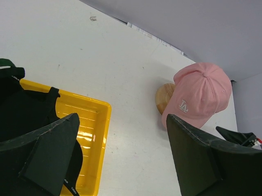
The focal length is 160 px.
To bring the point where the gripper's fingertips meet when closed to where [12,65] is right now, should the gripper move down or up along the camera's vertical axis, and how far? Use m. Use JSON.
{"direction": "up", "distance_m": 0.084}

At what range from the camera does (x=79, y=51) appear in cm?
54.0

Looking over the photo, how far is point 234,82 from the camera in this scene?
3.192 feet

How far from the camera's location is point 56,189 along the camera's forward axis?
0.349 feet

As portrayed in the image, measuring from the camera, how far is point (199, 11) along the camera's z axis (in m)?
0.605

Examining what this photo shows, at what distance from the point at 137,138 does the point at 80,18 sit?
0.475 meters

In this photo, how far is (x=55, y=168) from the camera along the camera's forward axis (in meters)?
0.105

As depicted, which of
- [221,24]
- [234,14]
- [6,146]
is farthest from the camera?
[221,24]

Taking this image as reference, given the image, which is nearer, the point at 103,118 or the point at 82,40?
the point at 103,118

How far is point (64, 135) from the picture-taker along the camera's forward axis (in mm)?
117

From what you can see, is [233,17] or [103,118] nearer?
[103,118]

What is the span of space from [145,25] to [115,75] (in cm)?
30.0

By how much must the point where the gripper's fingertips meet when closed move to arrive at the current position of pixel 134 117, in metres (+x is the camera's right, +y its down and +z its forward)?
(0.028, 0.047, 0.412)

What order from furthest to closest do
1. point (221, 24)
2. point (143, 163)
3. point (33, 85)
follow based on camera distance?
1. point (221, 24)
2. point (143, 163)
3. point (33, 85)

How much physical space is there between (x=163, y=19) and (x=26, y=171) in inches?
28.37

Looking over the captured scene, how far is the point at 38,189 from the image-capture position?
86 mm

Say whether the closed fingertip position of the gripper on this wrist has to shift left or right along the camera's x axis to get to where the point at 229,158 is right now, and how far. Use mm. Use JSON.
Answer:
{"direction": "right", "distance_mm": 42}

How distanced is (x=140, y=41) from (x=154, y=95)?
0.245 meters

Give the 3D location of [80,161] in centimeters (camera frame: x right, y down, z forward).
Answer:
(-12.6, 16.8, 42.9)

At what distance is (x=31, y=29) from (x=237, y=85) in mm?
1067

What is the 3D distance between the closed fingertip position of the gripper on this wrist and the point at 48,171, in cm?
7.3

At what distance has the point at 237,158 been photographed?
0.174ft

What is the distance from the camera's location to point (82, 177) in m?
0.428

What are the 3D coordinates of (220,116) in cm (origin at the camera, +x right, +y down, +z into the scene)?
(45.5, 8.6, 78.4)

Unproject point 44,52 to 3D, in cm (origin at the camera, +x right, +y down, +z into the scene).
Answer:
(-25.3, -14.5, 48.6)

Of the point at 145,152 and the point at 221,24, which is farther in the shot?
the point at 221,24

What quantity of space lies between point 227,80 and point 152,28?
402mm
